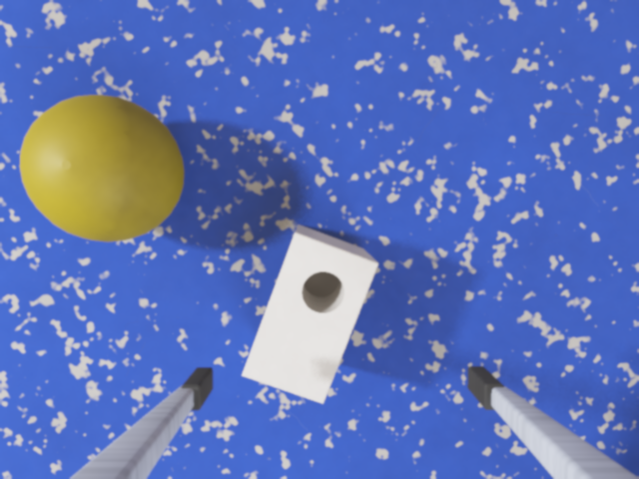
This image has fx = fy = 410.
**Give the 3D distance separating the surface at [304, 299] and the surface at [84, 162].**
roughly 4.1 inches

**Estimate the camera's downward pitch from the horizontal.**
roughly 84°

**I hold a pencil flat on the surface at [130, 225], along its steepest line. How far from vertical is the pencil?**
roughly 28°

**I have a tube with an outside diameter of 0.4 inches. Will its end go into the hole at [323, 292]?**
yes

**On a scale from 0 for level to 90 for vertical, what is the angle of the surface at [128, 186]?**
roughly 37°

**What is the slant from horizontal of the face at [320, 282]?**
roughly 0°

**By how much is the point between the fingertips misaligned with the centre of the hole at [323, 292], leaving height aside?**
roughly 0.9 inches

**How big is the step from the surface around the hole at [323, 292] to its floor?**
roughly 1.2 inches

